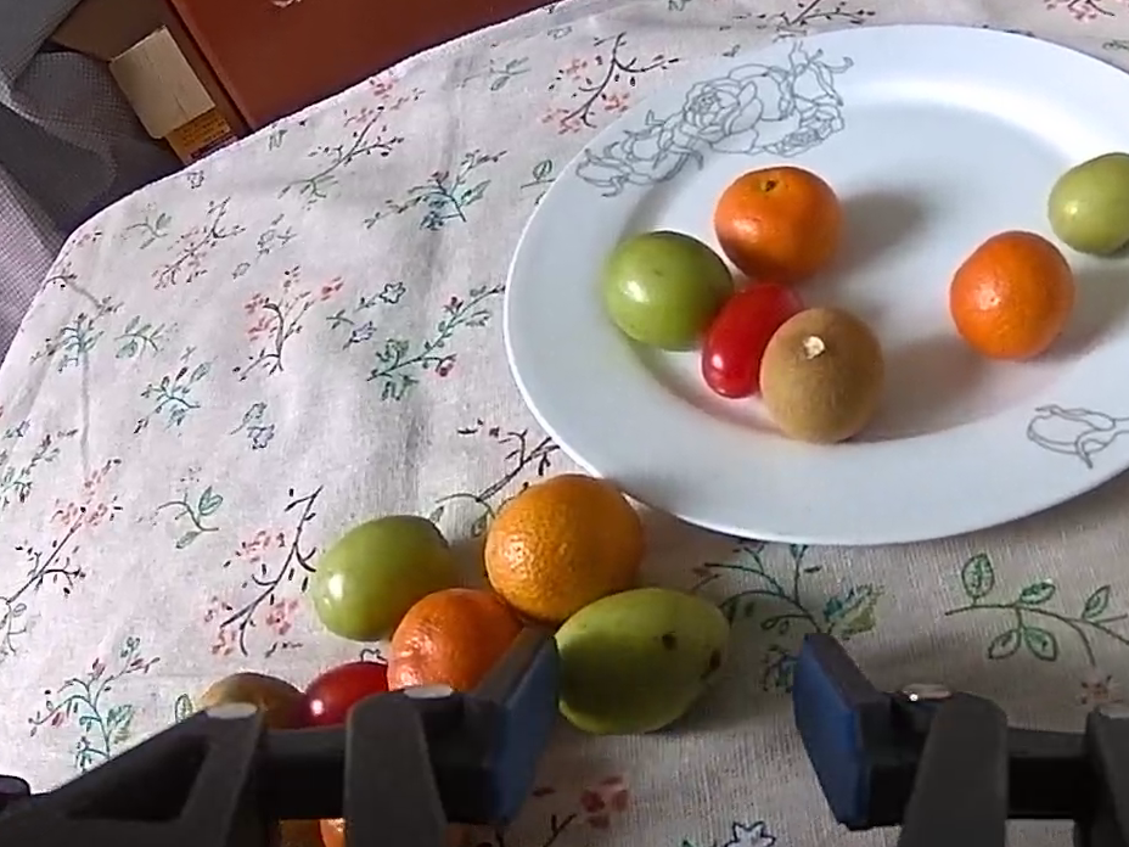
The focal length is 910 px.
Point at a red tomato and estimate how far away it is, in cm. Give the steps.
Position in the image: (747, 320)
Edge pixels: (714, 392), (774, 285)
Apparent size = √((774 − 714)² + (392 − 285)²) = 123 px
Real size ≈ 2.9 cm
Depth = focal length × real size ÷ apparent size = 910 × 2.9 ÷ 123 = 21.5 cm
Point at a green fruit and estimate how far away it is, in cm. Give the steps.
Position in the image: (646, 650)
Edge pixels: (642, 588), (642, 731)
Apparent size = 731 − 588 = 143 px
Real size ≈ 2.8 cm
Depth = focal length × real size ÷ apparent size = 910 × 2.8 ÷ 143 = 17.8 cm
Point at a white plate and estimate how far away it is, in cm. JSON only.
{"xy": [943, 134], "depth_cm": 25.8}
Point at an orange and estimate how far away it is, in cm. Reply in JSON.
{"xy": [1011, 298], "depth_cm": 18.5}
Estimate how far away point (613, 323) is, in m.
0.239
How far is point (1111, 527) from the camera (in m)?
0.172
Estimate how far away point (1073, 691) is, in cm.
15.4
